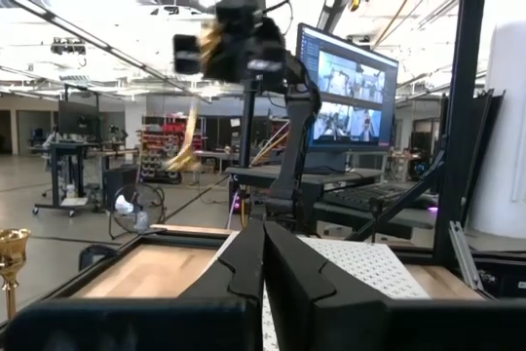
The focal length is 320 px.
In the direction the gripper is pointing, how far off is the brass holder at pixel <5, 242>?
Approx. 119 mm.
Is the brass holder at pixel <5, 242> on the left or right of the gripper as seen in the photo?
Left.
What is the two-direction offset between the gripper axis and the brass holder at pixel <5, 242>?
Left 193 mm, down 77 mm.
